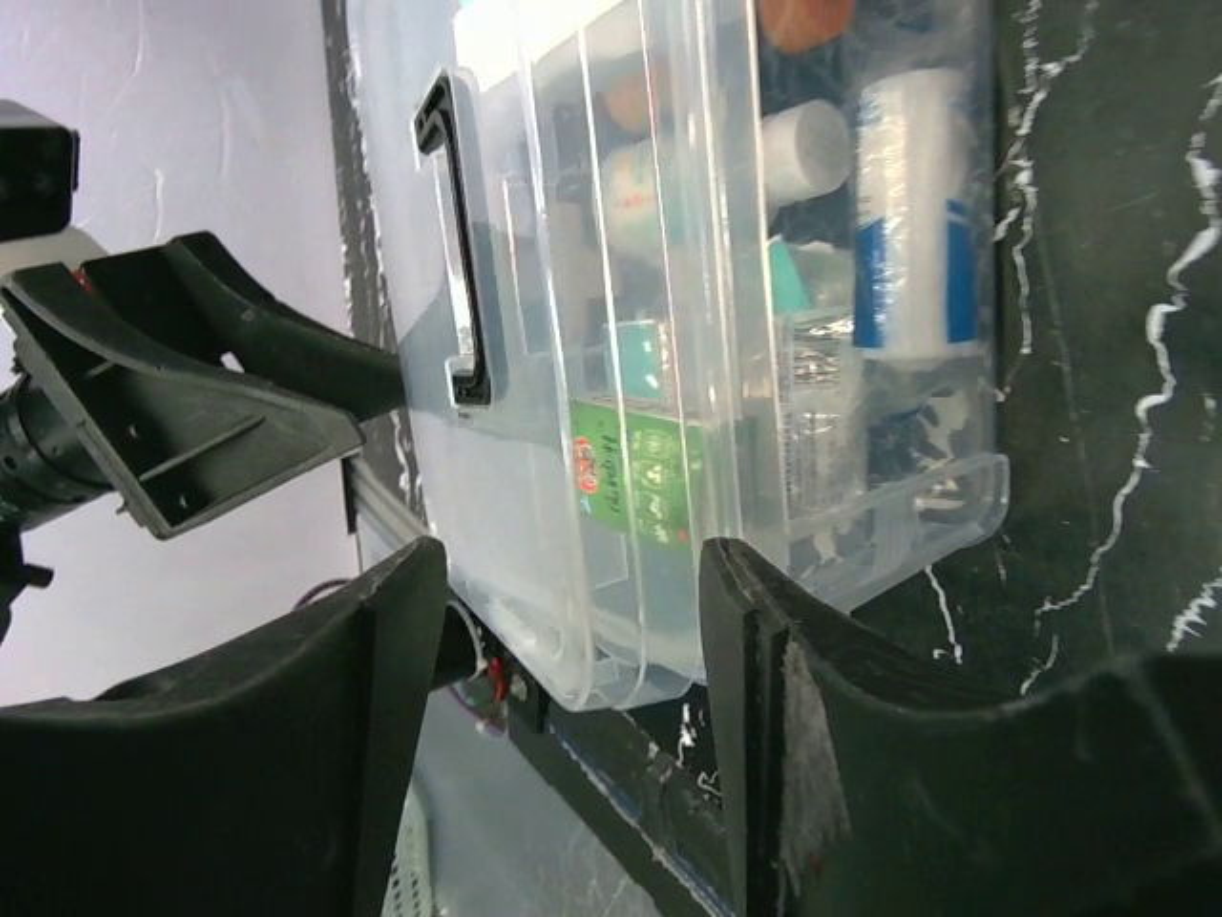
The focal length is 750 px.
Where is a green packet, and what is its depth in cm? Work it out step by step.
Position in the image: (659, 488)
Edge pixels: (637, 402), (637, 533)
Size in pixels = 533 - 402 = 131 px
Physical size ≈ 3.4 cm
Distance from the camera = focal length * physical size / size in pixels = 750 * 3.4 / 131 = 19.5 cm
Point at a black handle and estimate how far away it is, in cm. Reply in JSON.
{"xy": [434, 119], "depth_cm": 22.5}
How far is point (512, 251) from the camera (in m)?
0.204
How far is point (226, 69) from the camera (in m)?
0.622
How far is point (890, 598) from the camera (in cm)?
28.1
